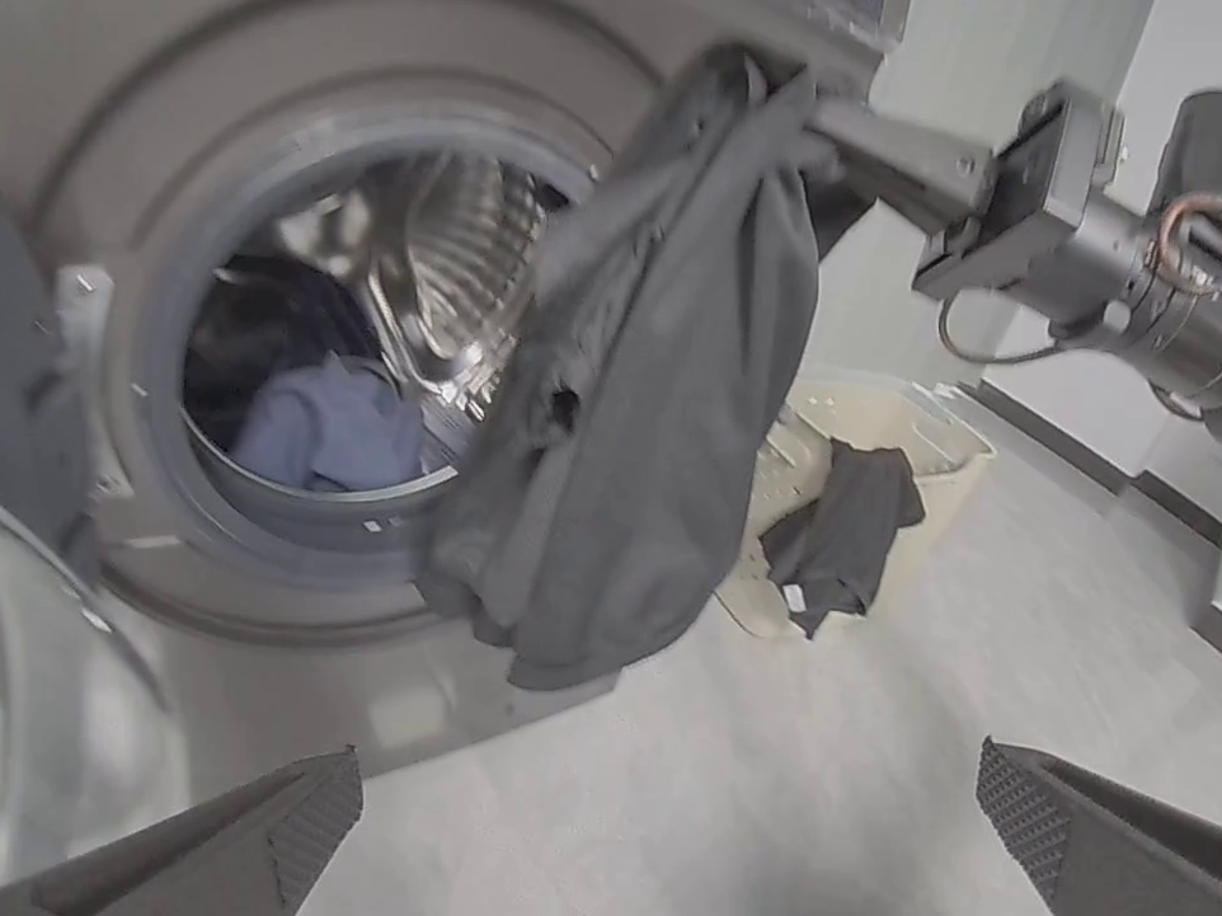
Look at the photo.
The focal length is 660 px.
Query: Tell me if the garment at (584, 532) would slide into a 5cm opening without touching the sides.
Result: No.
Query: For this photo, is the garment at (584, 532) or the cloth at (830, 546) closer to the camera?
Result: garment
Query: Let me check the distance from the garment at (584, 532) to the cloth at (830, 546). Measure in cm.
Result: 61.2
